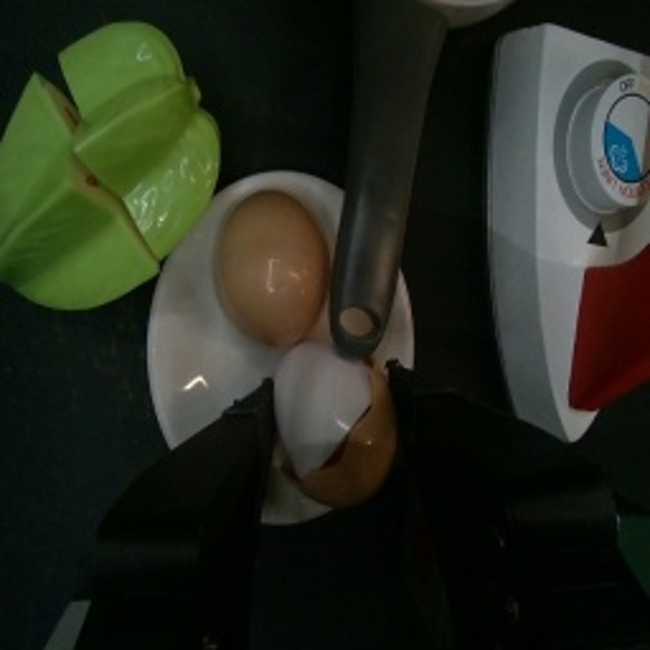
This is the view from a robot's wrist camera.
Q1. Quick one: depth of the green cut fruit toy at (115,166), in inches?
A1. 4.2 inches

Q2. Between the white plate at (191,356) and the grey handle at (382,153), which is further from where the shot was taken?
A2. the white plate

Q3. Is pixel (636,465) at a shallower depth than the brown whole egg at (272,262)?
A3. no

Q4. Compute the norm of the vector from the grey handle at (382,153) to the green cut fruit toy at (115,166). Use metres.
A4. 0.078 metres

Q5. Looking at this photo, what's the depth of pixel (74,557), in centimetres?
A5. 15.1 centimetres

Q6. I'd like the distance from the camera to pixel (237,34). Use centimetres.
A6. 15.1 centimetres

